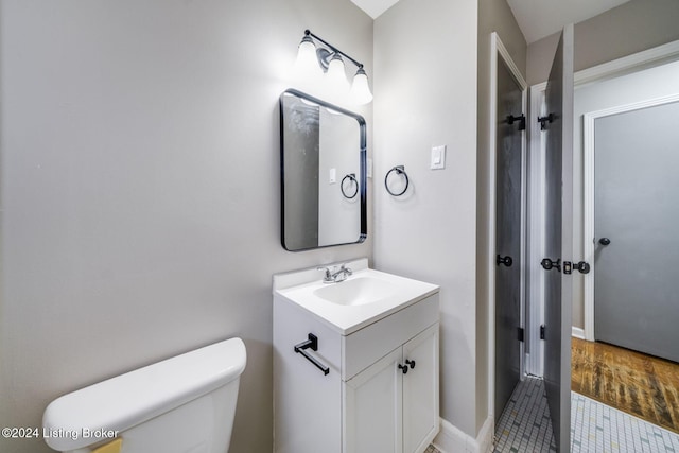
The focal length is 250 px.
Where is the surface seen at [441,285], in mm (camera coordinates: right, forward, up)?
(511, 1243, -296)

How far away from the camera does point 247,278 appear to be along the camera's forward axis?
1019mm

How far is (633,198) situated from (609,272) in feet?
2.06

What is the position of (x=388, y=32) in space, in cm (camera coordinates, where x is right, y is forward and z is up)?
(29, 145, 113)

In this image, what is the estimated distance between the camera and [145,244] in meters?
0.79

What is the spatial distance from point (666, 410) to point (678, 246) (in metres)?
1.17

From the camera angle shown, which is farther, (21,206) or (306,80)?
(306,80)

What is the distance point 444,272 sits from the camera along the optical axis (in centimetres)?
123

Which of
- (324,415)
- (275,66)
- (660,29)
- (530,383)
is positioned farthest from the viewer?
(530,383)

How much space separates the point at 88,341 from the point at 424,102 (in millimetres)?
1609

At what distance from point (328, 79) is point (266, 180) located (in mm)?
636

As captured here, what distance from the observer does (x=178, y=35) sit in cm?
85

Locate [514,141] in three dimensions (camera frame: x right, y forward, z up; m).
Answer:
(1.11, 1.58, 0.54)

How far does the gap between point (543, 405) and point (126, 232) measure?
7.67ft

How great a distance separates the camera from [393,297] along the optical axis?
3.31ft

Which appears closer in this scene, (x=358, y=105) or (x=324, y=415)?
(x=324, y=415)

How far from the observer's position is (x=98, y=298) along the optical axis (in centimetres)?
72

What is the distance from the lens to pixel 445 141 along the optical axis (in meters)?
1.21

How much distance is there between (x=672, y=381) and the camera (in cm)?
170

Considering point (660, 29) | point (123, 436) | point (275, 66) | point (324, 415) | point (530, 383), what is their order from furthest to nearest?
point (530, 383), point (660, 29), point (275, 66), point (324, 415), point (123, 436)

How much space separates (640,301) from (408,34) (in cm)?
271

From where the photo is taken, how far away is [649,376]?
1.76 meters

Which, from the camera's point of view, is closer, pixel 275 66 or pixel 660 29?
pixel 275 66
